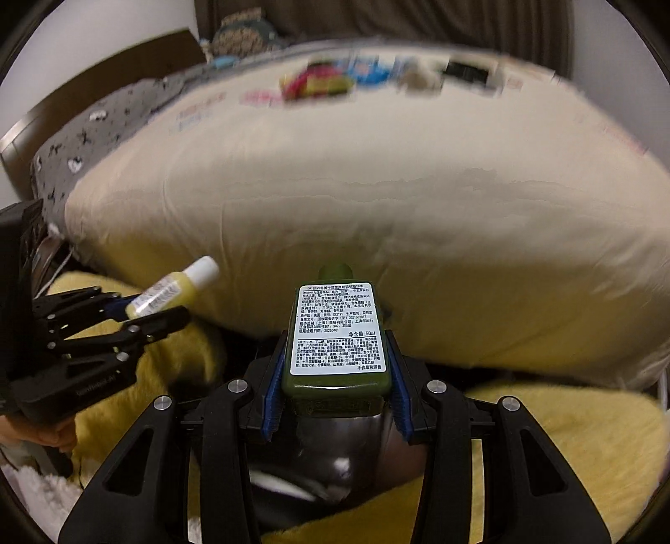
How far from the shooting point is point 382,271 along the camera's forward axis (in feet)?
0.56

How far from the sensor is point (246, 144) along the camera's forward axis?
17.4cm

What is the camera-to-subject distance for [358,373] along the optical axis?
0.08m

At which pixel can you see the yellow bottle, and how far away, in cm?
[168, 295], 14.6 cm

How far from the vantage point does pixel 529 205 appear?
0.375 ft

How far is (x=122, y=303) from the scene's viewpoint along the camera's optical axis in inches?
5.44

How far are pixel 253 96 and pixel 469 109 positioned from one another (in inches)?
10.82

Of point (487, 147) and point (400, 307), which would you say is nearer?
point (487, 147)

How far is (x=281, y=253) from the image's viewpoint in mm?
185

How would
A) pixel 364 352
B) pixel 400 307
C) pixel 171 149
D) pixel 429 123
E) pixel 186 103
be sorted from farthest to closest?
pixel 186 103, pixel 171 149, pixel 400 307, pixel 429 123, pixel 364 352

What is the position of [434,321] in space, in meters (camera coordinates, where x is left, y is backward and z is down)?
(-0.081, -0.196, 0.038)

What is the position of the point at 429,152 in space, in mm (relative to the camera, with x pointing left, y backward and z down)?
(-57, -135, -74)

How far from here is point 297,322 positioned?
0.334 ft

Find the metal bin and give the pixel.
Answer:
(335, 444)

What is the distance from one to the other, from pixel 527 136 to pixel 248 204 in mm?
210

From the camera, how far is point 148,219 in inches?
8.40

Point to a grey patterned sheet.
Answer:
(92, 134)

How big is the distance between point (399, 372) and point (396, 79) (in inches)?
11.68

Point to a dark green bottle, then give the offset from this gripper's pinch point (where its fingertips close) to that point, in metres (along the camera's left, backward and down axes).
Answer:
[339,335], offset (-0.001, 0.033, -0.014)

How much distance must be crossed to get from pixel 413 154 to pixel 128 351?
20.3 cm
